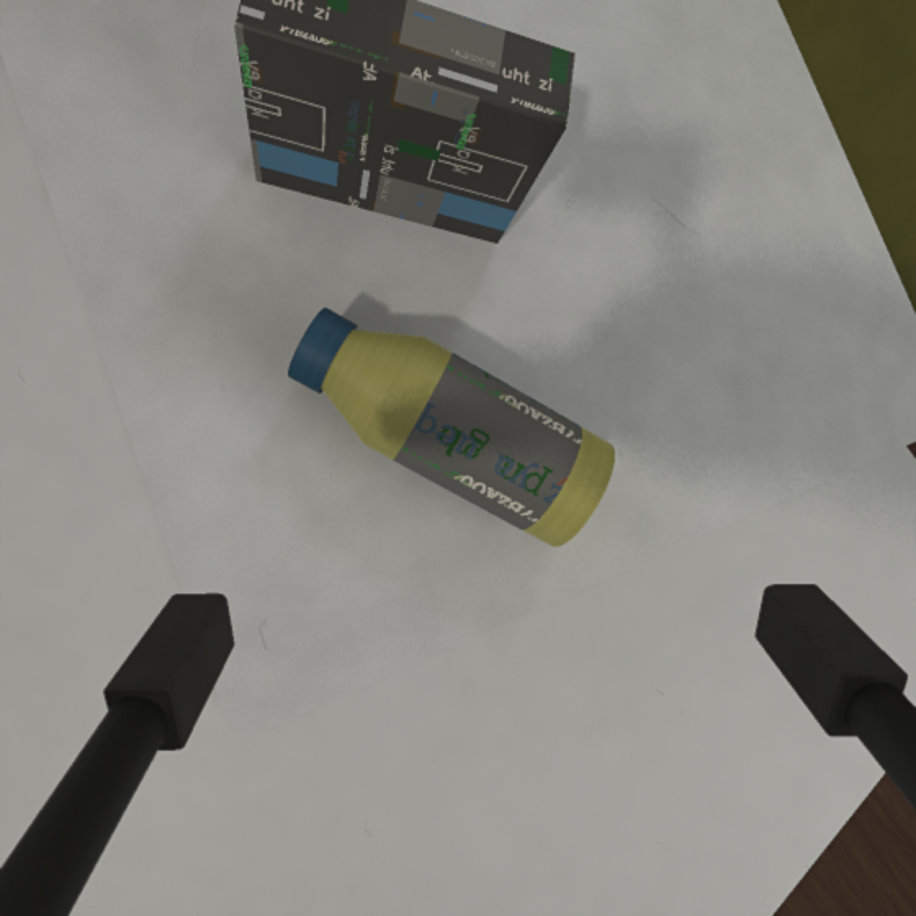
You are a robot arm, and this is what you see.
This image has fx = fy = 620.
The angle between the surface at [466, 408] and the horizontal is 1 degree.
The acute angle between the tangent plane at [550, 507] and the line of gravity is 49 degrees.
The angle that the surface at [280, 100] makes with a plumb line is 0 degrees.
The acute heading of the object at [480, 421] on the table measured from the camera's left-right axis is 27 degrees.
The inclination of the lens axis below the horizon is 74 degrees.
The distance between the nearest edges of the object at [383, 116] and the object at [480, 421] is 6.0 cm.
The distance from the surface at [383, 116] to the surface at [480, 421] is 11.1 cm.
